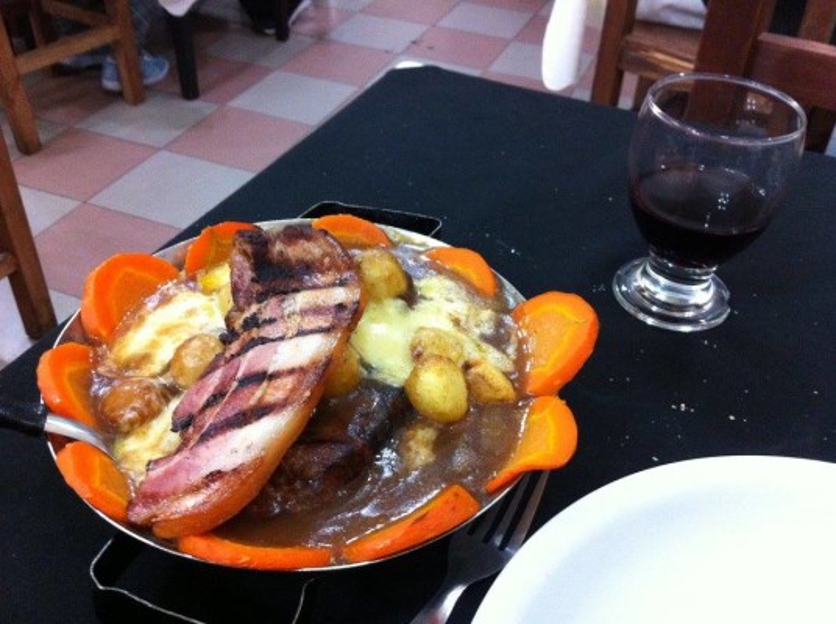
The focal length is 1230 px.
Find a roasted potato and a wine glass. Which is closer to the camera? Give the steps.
Roasted potato: at (131, 403), depth ≈ 46.7 cm
Wine glass: at (704, 189), depth ≈ 56.6 cm
Depths: 46.7 < 56.6
Closer: roasted potato
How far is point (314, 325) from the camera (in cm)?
46.4
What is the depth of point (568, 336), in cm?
50.6
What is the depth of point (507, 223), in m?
0.643
